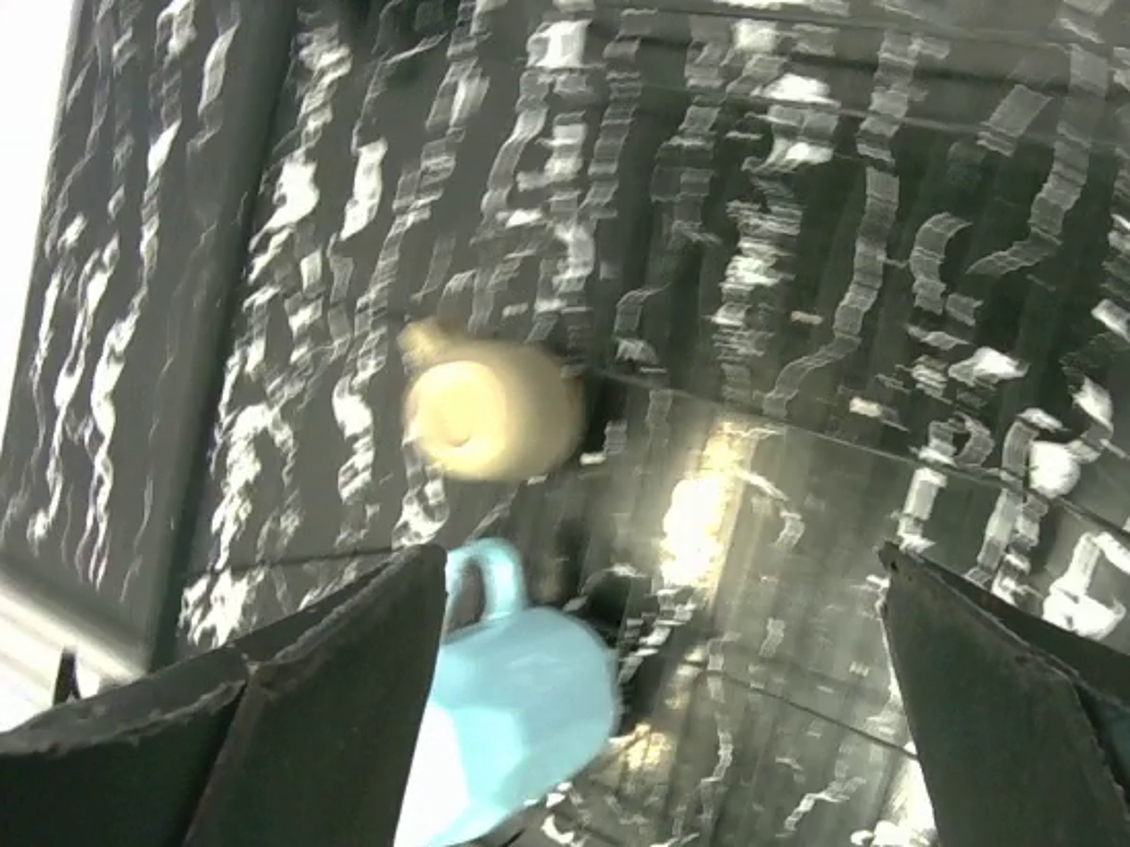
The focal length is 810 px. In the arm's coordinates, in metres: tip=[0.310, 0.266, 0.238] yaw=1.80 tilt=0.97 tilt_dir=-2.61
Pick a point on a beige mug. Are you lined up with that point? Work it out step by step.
Beige mug: pixel (491, 404)
Spot straight below the gripper: (867, 524)
Offset right in the picture ≈ -0.139 m
Offset up in the picture ≈ 0.051 m
Picture right, in the arm's axes = (cos(yaw), sin(yaw)) = (cos(1.80), sin(1.80)) = (-0.227, 0.974)
Picture up, in the arm's axes = (-sin(yaw), cos(yaw)) = (-0.974, -0.227)
Move = offset right × picture right + offset up × picture up = -0.139 × (-0.227, 0.974) + 0.051 × (-0.974, -0.227) = (-0.018, -0.147) m
Target = tip + move = (0.310, 0.266) + (-0.018, -0.147) = (0.292, 0.119) m
Distance to move = √((-0.018)² + (-0.147)²) = 0.148 m
Lined up (within 0.02 m)? 0.148 ≥ 0.02, so no
